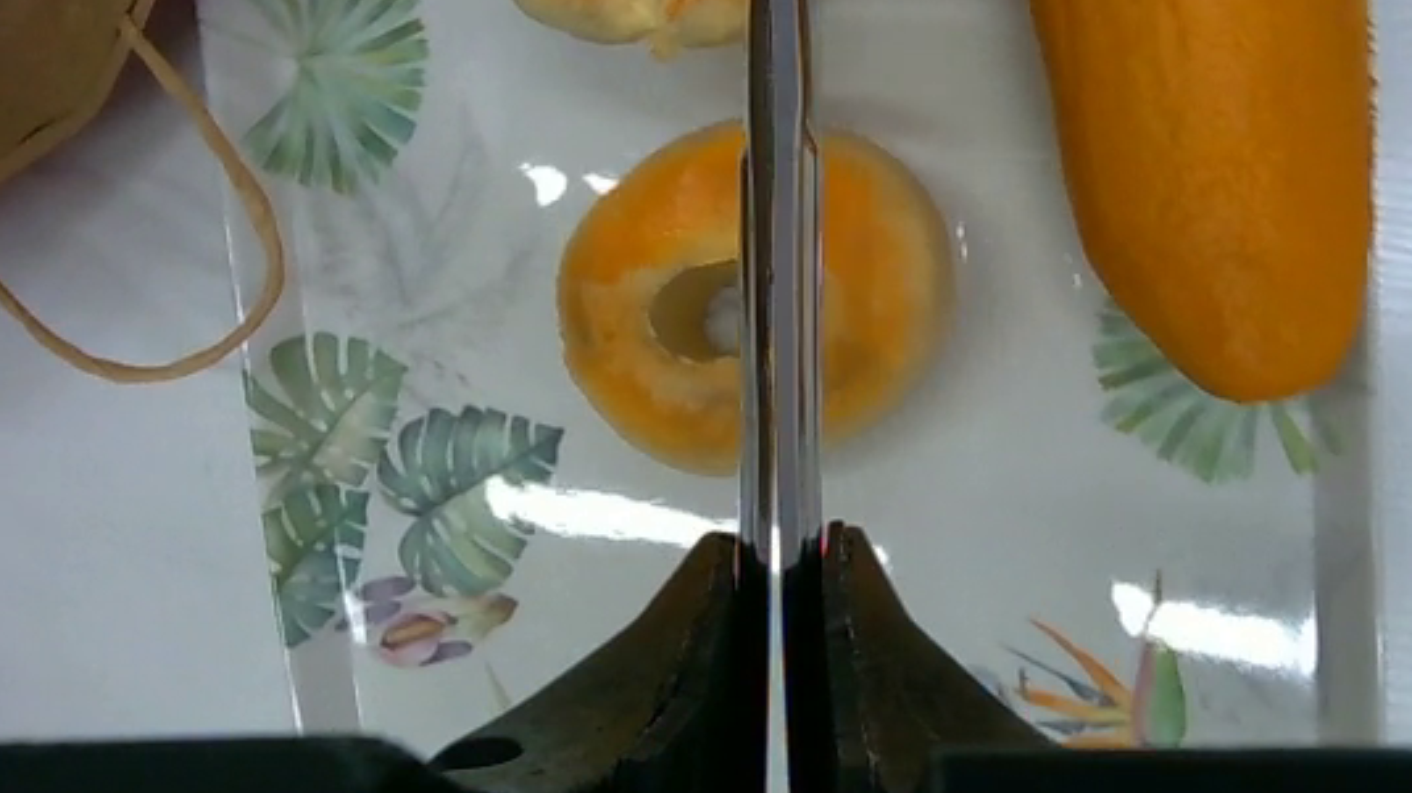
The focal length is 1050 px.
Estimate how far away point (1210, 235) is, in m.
0.205
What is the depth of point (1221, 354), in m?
0.212
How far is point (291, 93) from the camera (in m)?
0.307
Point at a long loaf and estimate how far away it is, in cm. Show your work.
Pixel: (1194, 43)
Endpoints: (1053, 96), (1371, 78)
Apparent span = √((1371 - 1053)² + (96 - 78)²) = 319 px
Real span ≈ 6.3 cm
Depth = focal length · real span / apparent span = 1050 · 6.3 / 319 = 20.7 cm
